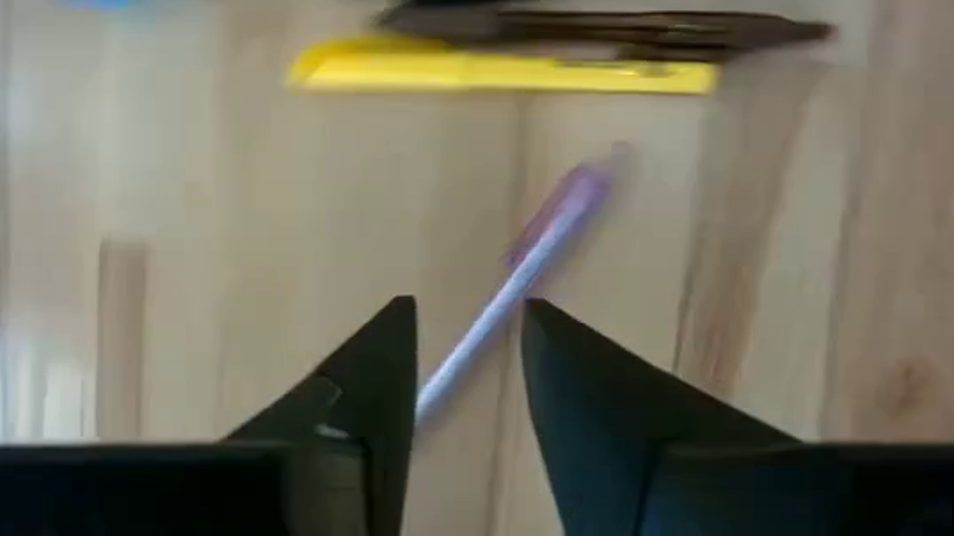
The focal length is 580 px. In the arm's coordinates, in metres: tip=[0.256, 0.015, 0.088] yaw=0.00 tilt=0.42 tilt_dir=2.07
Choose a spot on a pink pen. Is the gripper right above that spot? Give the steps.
Pink pen: at (528, 260)
Going straight down, the gripper lands at: (503, 281)
Gap right in the image ≈ 0.009 m
Gap up in the image ≈ 0.008 m
Image right, in the arm's axes = (cos(yaw), sin(yaw)) = (cos(0.00), sin(0.00)) = (1.000, 0.000)
Image up, in the arm's axes = (-sin(yaw), cos(yaw)) = (0.000, 1.000)
Move = gap right × image right + gap up × image up = 0.009 × (1.000, 0.000) + 0.008 × (0.000, 1.000) = (0.009, 0.008) m
New position = tip + move = (0.256, 0.015) + (0.009, 0.008) = (0.265, 0.023) m
Length of the move = √(0.009² + 0.008²) = 0.012 m
Lined up (within 0.02 m)? 0.012 < 0.02, so yes
